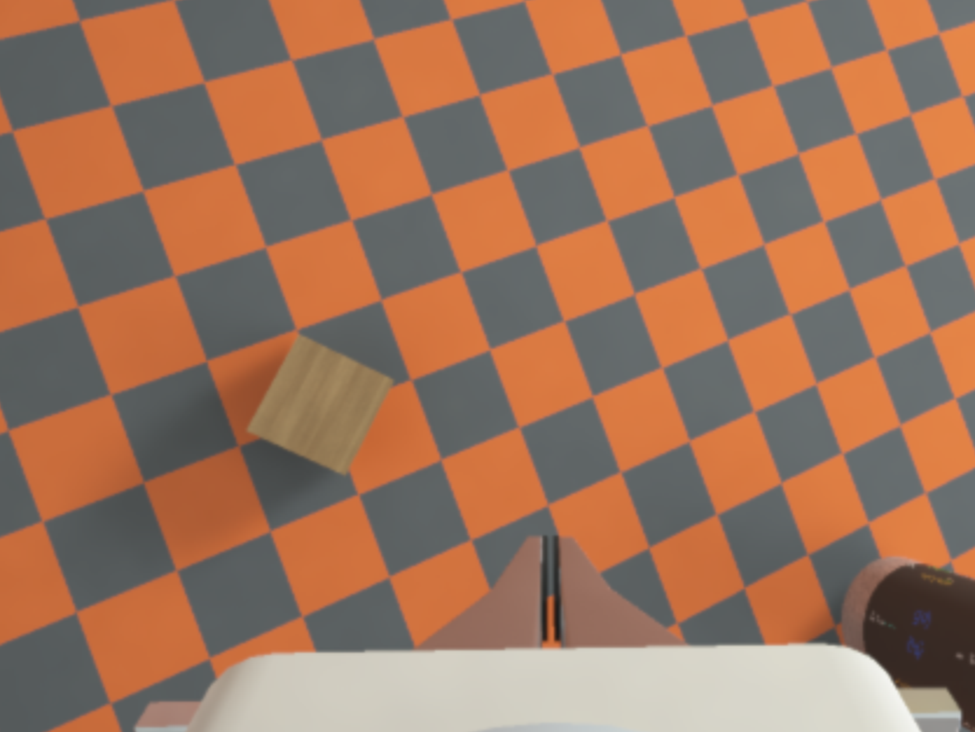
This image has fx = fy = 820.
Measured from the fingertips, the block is 12.7 cm away.
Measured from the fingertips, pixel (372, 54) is 22.5 cm away.
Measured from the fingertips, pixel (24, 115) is 25.0 cm away.
